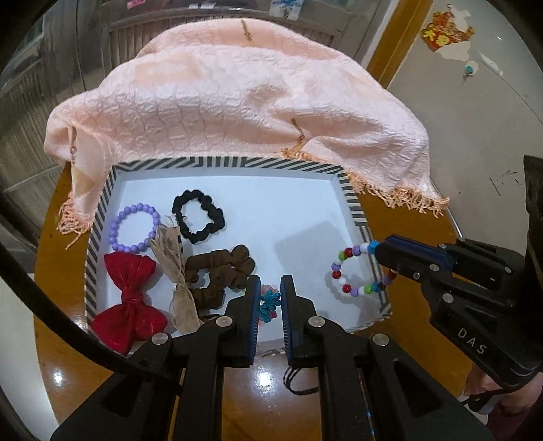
the beige bow at (173, 261) z-depth - 17.9 centimeters
depth to the black scrunchie at (199, 221) - 23.8 centimeters
the pink fringed cloth at (238, 95) vs the red bow at (131, 302) farther - the pink fringed cloth
